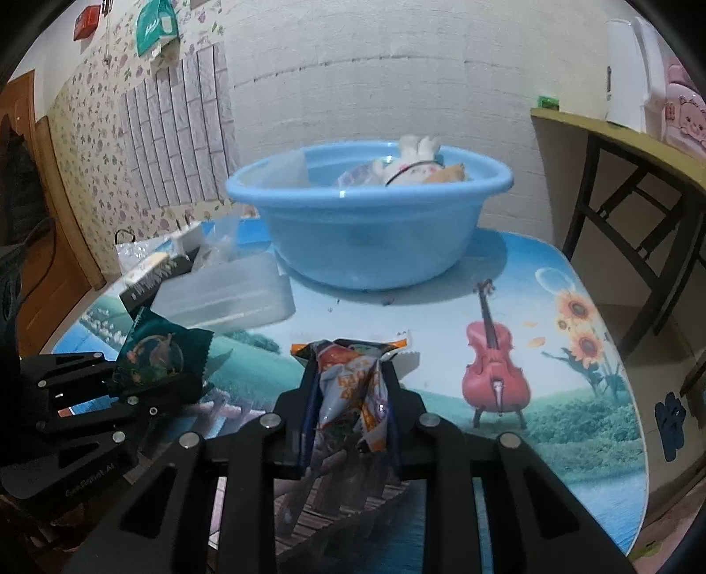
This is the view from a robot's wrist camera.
- I want to know how far the spot at pixel (x=411, y=477) is from the camera. Roughly is fine. Use a full sentence.
- From the lens, the spot at pixel (x=411, y=477) is about 7 centimeters away.
- Does the picture-print worktop seen at (x=441, y=318) or the spot at pixel (x=504, y=429) sit farther from the camera? Use a full sentence.
- Of the picture-print worktop seen at (x=441, y=318) and the spot at pixel (x=504, y=429), the more distant from the viewpoint is the picture-print worktop seen at (x=441, y=318).
